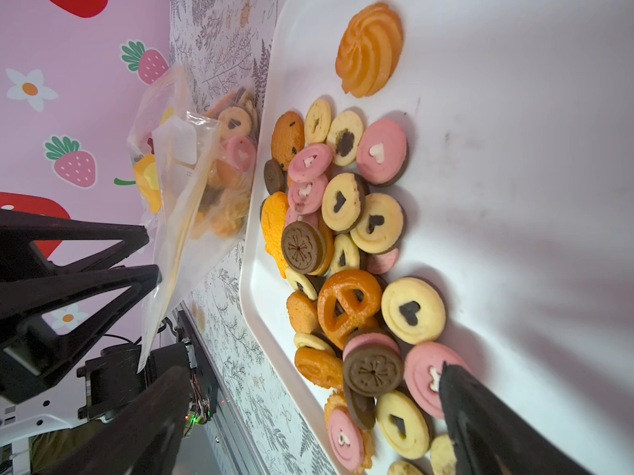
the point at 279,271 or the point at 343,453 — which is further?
the point at 279,271

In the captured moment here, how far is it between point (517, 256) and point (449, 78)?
0.254ft

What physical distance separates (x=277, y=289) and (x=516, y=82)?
0.679 feet

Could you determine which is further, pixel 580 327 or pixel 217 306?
pixel 217 306

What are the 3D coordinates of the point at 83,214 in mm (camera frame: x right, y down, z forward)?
(-492, -44, 552)

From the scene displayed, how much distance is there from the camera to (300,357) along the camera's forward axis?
0.178 m

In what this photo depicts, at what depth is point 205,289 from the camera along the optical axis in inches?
16.47

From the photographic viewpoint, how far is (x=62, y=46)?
17.99 inches

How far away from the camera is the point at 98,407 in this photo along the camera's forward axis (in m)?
0.345

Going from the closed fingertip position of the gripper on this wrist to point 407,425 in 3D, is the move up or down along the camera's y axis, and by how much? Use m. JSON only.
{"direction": "down", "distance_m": 0.041}

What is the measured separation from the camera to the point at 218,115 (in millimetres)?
248

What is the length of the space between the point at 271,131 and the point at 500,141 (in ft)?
0.574

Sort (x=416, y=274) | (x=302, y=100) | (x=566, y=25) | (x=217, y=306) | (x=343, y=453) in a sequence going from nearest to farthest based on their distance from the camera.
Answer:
(x=566, y=25) < (x=416, y=274) < (x=343, y=453) < (x=302, y=100) < (x=217, y=306)

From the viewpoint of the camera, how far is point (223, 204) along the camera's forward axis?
0.236 meters

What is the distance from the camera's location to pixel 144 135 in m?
0.376

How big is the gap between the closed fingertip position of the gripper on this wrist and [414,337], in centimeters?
5.9

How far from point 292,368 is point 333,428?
63 mm

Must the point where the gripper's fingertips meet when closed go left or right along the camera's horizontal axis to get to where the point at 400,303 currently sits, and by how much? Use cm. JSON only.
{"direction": "right", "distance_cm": 4.2}

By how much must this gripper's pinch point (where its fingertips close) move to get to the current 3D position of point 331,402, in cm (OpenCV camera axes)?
(1.1, 5.8, 9.1)

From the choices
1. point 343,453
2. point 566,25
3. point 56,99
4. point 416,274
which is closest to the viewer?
point 566,25

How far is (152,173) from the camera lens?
0.363m

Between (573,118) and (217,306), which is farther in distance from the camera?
(217,306)

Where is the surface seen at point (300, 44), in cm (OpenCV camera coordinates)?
(-1.3, -13.6, 19.8)

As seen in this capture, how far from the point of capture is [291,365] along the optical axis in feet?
0.765

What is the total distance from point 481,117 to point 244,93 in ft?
0.704

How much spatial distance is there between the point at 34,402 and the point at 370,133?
0.477m

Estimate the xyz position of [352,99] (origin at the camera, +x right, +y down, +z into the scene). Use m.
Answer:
(0.021, -0.080, 0.164)
